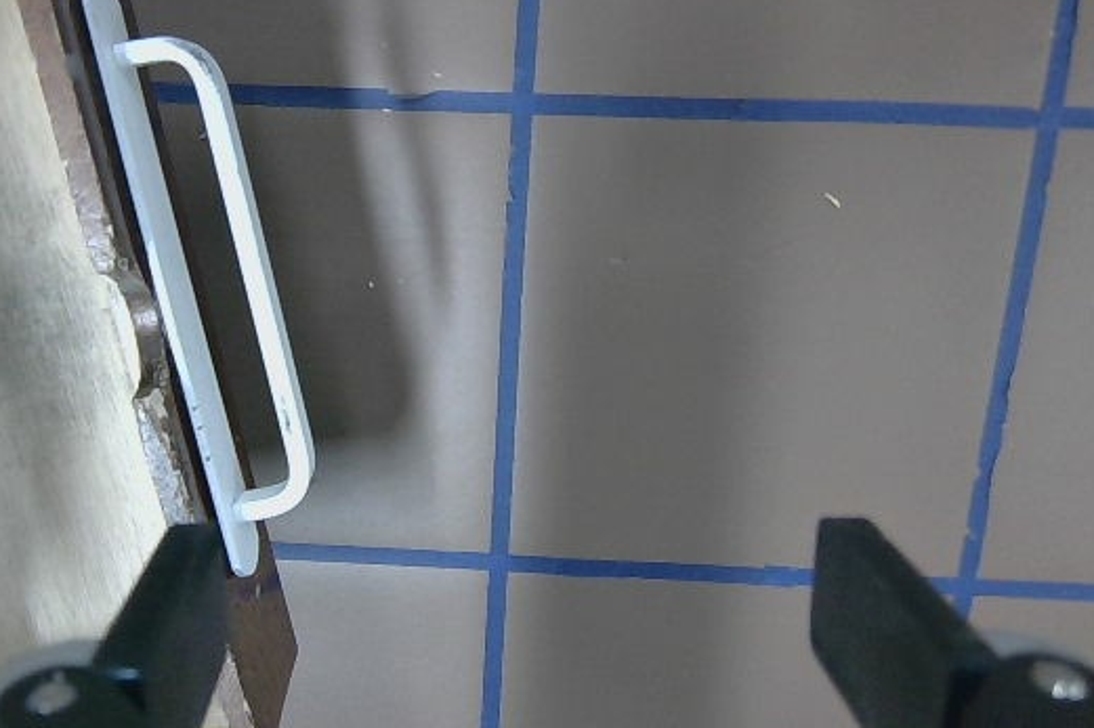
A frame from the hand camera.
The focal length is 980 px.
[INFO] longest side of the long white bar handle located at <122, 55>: 0.164 m
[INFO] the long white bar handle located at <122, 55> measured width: 0.037 m
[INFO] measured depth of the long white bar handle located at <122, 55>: 0.306 m
